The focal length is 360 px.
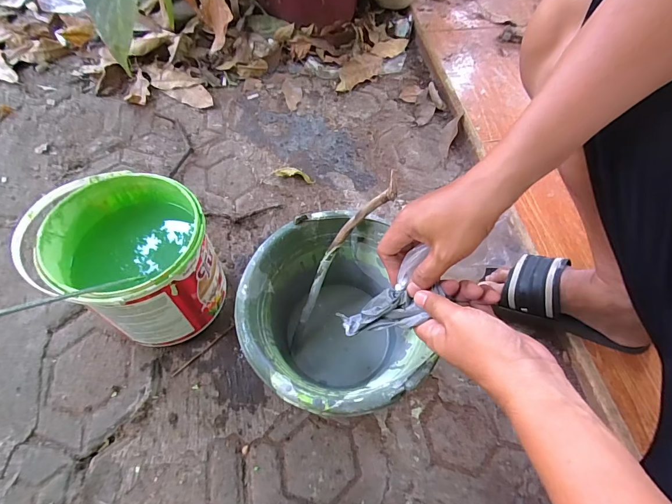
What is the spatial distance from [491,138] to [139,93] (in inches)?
30.79

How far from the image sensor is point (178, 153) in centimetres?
74.0

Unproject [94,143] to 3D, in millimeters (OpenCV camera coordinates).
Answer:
(-493, -224, 743)

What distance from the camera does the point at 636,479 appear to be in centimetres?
20.0

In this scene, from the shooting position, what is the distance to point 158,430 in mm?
503

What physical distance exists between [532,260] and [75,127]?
929 millimetres

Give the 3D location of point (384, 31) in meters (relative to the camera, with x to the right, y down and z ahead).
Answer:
(0.131, -0.590, 0.948)

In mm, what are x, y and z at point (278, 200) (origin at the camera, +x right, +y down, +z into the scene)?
(-113, -102, 705)

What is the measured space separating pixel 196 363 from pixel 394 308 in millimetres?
345

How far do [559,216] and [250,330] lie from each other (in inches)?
23.38

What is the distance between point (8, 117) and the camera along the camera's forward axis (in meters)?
0.772

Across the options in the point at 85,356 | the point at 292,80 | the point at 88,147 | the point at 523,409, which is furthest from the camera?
the point at 292,80

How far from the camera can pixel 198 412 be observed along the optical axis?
0.517 metres

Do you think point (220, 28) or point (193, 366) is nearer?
point (193, 366)

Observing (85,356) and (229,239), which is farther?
(229,239)

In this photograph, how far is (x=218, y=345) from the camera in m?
0.562

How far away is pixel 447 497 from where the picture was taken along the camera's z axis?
473 mm

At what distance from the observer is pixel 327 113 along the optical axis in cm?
82.5

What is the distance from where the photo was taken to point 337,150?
767mm

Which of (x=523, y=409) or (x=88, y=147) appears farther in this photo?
(x=88, y=147)

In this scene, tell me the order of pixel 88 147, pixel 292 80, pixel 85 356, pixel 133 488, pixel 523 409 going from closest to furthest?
pixel 523 409 → pixel 133 488 → pixel 85 356 → pixel 88 147 → pixel 292 80

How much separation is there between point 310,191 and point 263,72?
375 mm

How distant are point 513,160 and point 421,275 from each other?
12.7cm
